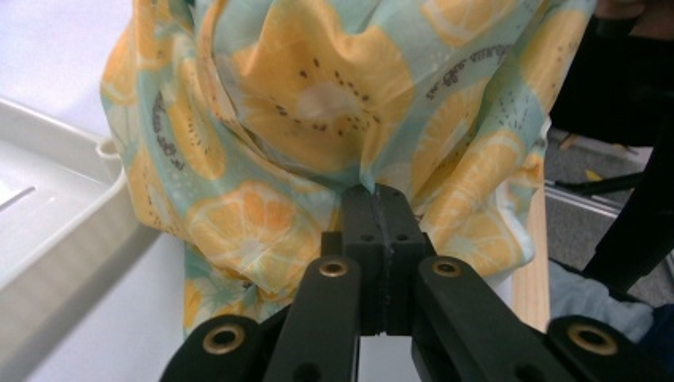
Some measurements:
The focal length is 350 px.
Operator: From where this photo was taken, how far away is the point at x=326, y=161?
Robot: 10.1 cm
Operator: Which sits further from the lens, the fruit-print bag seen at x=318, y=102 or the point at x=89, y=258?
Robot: the point at x=89, y=258
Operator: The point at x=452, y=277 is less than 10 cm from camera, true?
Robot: yes
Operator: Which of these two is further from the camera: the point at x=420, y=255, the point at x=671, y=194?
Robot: the point at x=671, y=194
